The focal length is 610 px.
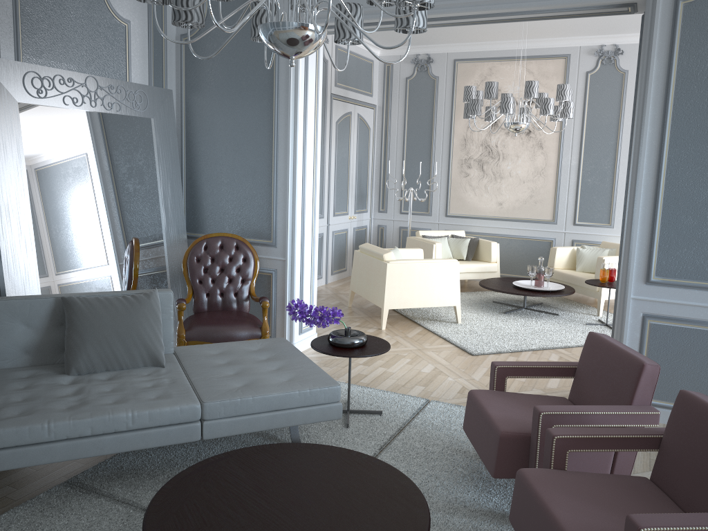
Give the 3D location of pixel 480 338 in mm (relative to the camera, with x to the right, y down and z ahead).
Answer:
(984, 652, 4778)

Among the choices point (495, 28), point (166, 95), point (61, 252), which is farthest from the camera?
point (495, 28)

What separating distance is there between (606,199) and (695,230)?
12.1ft

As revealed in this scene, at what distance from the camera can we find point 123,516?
7.31 feet

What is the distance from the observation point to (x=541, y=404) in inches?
101

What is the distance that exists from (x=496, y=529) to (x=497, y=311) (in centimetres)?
361

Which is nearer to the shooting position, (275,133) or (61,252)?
(61,252)

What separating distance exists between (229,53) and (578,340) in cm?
337

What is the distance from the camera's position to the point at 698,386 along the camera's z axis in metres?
3.17

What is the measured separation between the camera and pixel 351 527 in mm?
1820

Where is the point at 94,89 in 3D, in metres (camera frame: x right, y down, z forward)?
(-1.56, -0.99, 3.68)

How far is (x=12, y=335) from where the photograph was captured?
2.70 meters

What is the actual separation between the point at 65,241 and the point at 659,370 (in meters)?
3.07

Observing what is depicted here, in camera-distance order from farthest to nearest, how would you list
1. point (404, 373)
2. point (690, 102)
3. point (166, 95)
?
point (166, 95) > point (404, 373) > point (690, 102)

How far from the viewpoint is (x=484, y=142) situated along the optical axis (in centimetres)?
712

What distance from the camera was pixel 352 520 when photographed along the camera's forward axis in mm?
1853

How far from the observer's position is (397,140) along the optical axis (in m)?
7.56

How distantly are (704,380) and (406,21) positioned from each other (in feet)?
7.90

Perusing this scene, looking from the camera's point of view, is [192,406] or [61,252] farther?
[61,252]

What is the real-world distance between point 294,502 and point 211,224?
9.13ft

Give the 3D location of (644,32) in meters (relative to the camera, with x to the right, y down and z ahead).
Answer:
(1.47, -1.13, 3.11)

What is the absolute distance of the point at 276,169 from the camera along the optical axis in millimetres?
4108

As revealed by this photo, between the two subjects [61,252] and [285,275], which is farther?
[285,275]
